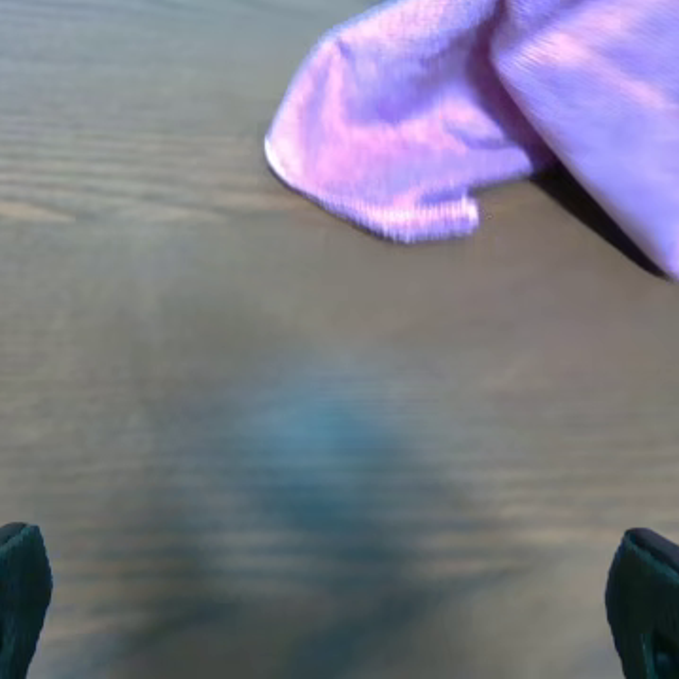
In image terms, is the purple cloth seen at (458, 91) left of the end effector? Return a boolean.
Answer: False
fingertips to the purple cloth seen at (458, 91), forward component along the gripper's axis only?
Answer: Around 258 millimeters
